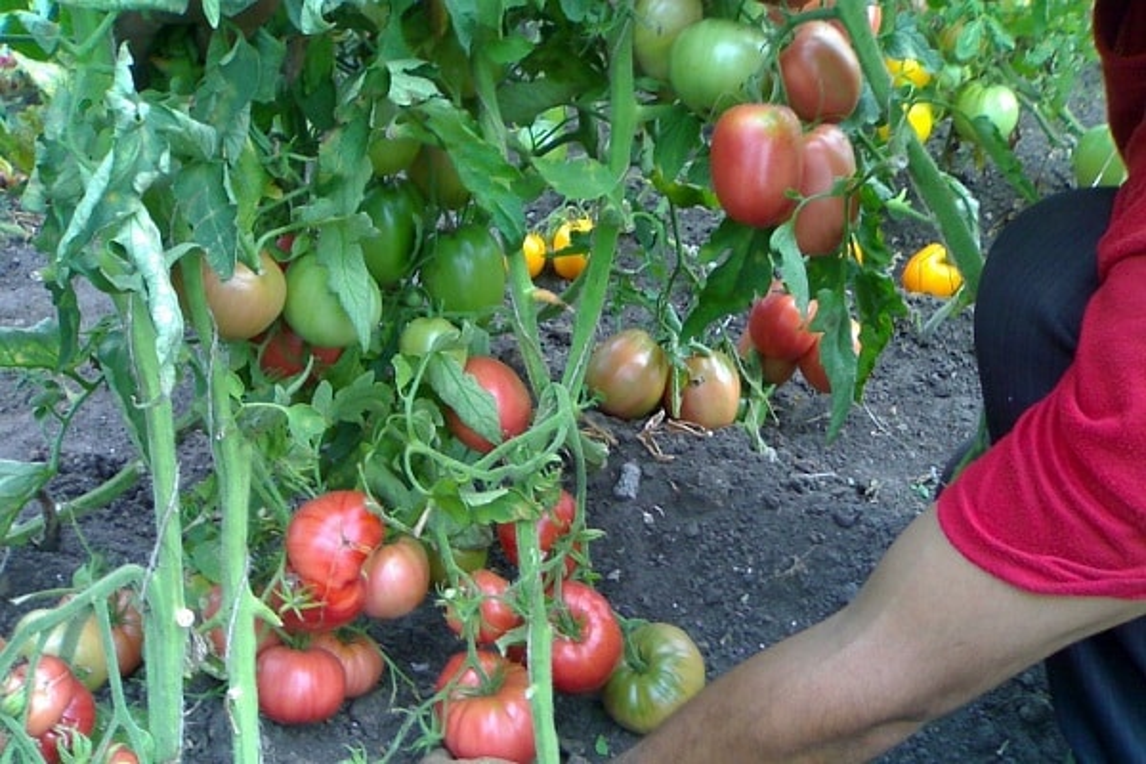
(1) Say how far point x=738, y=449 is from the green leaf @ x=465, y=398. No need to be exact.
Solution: 0.5 m
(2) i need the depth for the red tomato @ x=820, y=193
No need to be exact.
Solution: 1.2 m
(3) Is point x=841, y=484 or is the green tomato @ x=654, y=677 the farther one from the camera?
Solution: point x=841, y=484
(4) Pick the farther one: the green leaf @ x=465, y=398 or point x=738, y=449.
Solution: point x=738, y=449
